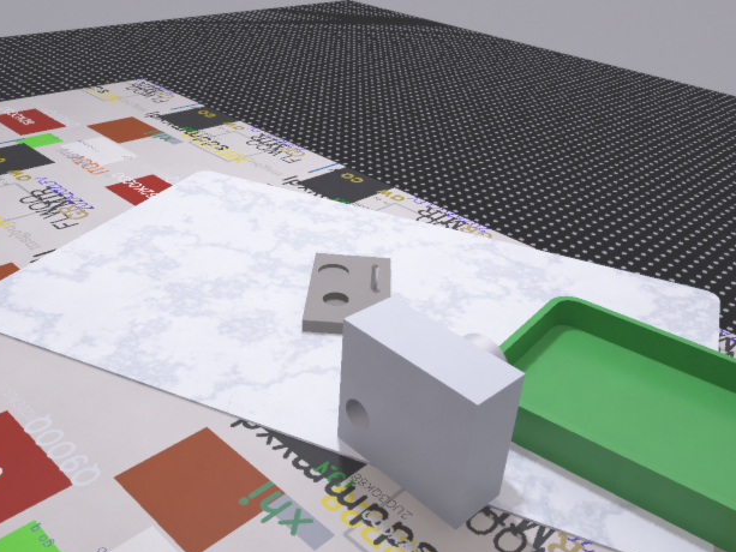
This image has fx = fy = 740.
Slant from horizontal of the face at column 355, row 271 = 0°
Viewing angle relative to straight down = 60°
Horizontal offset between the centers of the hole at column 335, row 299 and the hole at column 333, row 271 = 5 centimetres
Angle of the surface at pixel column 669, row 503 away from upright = 0°
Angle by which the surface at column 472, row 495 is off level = 90°
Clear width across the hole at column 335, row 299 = 2 centimetres
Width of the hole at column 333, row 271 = 3 centimetres
